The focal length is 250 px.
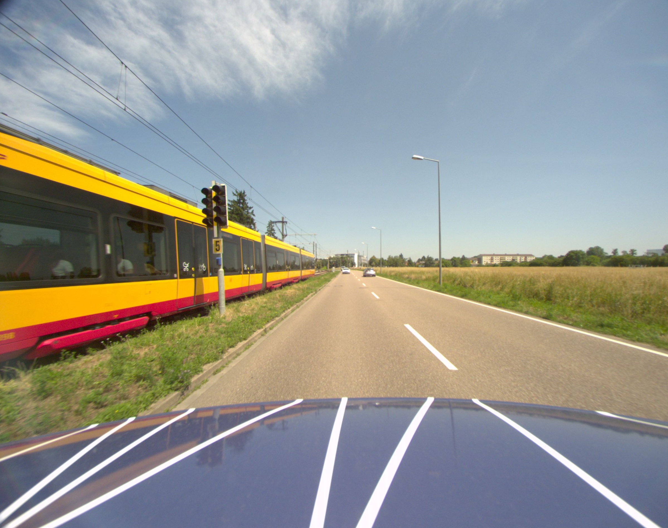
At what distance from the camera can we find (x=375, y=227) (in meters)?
46.1

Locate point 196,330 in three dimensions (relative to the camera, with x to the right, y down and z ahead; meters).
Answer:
(-3.08, 1.51, 5.86)

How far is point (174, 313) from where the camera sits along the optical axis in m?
6.67

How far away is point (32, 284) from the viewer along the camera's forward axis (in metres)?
3.81

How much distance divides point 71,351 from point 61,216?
2119mm

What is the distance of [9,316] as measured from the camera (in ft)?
11.5

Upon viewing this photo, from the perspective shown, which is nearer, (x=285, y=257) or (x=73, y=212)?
(x=73, y=212)

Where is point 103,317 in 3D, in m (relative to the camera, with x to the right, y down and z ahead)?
(-4.15, 0.97, 4.78)

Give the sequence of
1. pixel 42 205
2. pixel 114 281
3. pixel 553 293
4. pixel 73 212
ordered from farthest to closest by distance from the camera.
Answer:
pixel 553 293
pixel 114 281
pixel 73 212
pixel 42 205

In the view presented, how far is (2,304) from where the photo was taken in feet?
11.2

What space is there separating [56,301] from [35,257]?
721 mm

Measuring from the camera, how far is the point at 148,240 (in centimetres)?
701

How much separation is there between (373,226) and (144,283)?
42679mm

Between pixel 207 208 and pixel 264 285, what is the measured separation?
754 centimetres

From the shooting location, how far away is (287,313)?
901 cm

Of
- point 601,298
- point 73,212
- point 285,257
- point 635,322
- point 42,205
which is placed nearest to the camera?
point 42,205

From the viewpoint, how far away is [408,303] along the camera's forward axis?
1097 centimetres

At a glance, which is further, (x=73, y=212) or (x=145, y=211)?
(x=145, y=211)

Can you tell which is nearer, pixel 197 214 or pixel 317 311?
pixel 197 214

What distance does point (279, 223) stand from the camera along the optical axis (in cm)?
2236

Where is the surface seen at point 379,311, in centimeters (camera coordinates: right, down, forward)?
(172, 176, 934)

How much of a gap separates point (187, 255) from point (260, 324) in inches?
134

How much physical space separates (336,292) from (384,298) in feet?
16.0
